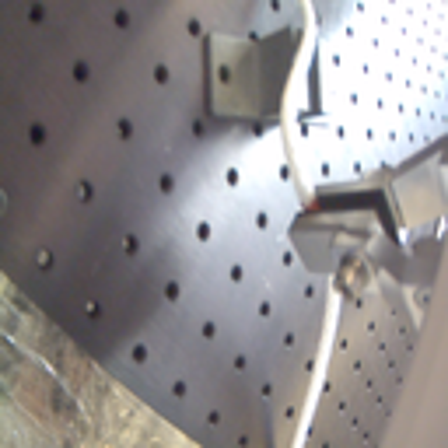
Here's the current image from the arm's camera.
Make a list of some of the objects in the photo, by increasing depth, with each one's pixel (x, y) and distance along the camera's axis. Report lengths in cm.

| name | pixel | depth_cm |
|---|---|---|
| white cable | [295, 85] | 14.7 |
| metal angle bracket | [246, 78] | 17.2 |

